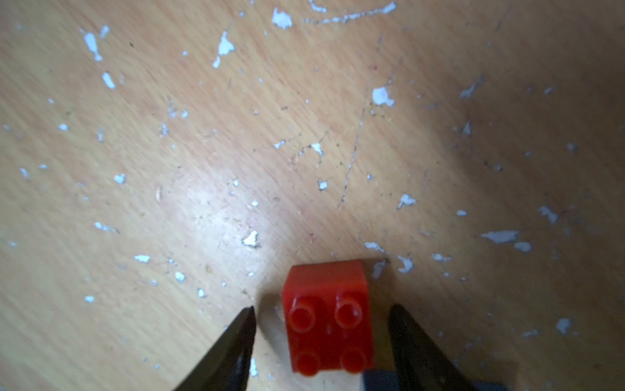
**Question:** what depth is the red square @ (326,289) at
I need it in cm. Tell me briefly.
**Answer:** 7.8 centimeters from the camera.

**Question:** How much should the hand move up or down, in its own frame, to line up with the red square (cm)? Tell me briefly.
**Answer:** Estimate: 2.4 centimeters up.

**Question:** how much left or right till im lined up with the red square
I need it in cm. Tell me briefly.
**Answer:** Best guess: 0.3 centimeters right.

